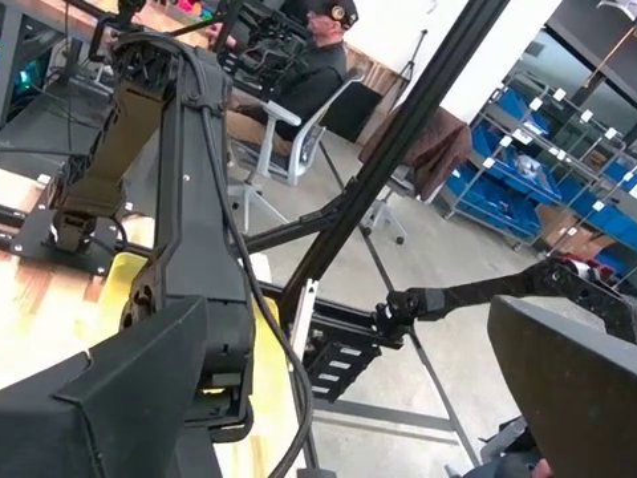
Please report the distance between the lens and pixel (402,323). About 0.86 meters
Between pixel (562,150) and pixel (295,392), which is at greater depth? Pixel (562,150)
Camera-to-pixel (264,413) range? About 0.60 meters
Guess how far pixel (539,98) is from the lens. About 4.42 meters
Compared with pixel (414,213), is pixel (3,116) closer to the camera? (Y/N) Y
